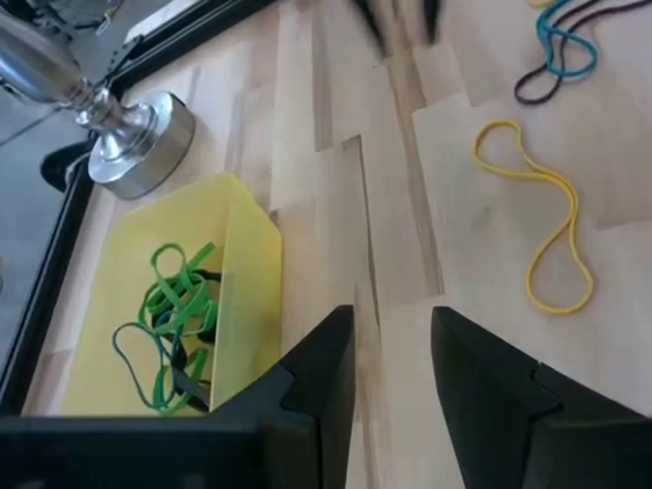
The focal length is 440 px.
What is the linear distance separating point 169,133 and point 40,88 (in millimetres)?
115

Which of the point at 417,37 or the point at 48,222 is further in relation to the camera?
the point at 48,222

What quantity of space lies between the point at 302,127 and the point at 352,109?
0.051 meters

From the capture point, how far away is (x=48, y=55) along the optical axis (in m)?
0.407

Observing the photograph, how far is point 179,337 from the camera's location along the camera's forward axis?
31.8cm

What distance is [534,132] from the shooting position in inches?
10.77

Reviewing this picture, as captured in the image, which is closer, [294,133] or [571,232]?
[571,232]

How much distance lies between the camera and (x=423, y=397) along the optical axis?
0.769 ft

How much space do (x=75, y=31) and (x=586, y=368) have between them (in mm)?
4602

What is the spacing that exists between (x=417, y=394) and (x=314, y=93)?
291 mm

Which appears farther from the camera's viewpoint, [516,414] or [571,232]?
[571,232]

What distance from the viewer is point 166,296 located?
34.7cm

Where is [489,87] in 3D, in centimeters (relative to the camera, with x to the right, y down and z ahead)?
(11.8, -11.3, 30.9)

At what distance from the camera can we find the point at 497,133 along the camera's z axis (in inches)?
11.34

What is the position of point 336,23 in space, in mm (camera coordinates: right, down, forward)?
(11, -225, 449)

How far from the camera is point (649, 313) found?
0.644 ft

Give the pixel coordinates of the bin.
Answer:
(209, 294)

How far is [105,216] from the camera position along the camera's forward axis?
50.6cm
